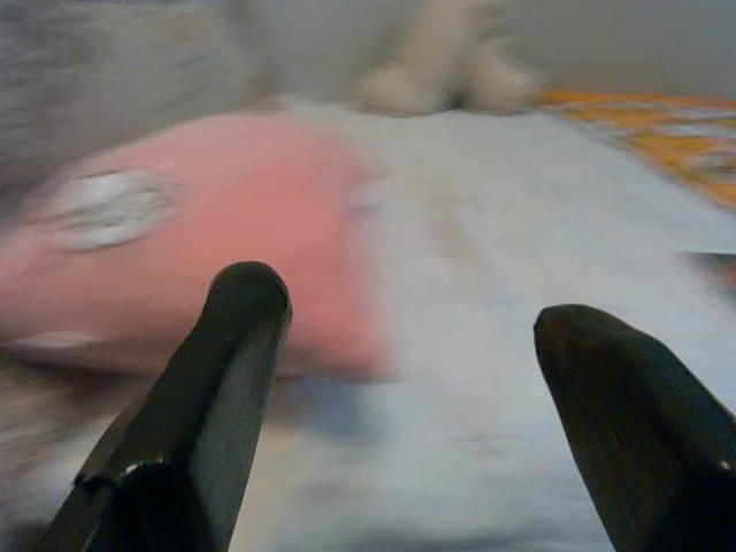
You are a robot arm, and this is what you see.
Input: Distance from camera to the pink pillow at pixel [173, 240] minus distance to the spot at pixel [270, 300]: what is it? [centimetres] Roughly is fine. Don't use digits.
Output: twenty-one centimetres
Input: What distance is the spot at pixel [658, 403] from the camera at? [centimetres] Roughly is fine. Don't use digits.
Output: seven centimetres
Input: Depth-wise, which is further back, the spot at pixel [142, 173] or the spot at pixel [587, 224]?
Output: the spot at pixel [587, 224]
Input: How far into the scene is the spot at pixel [33, 313], counting from the camera? [centimetres] Roughly is fine. Don't use digits.
Output: twenty-seven centimetres
Input: What's the spatial distance between the pink pillow at pixel [173, 240] and the spot at pixel [587, 224]? [centimetres] Roughly is fine. Don't use digits.
Output: fifty-five centimetres
Input: What's the range from the camera to the spot at pixel [409, 332]? [centimetres] Roughly is fine. Don't use digits.
Output: forty-two centimetres
Input: please estimate depth for the spot at pixel [230, 167]
[centimetres] Roughly is fine. Don't use digits.
Output: thirty-seven centimetres
Input: Length of the straight line joining the spot at pixel [142, 173] and the spot at pixel [658, 403]? [centimetres] Roughly is fine. Don't use digits.
Output: thirty-six centimetres
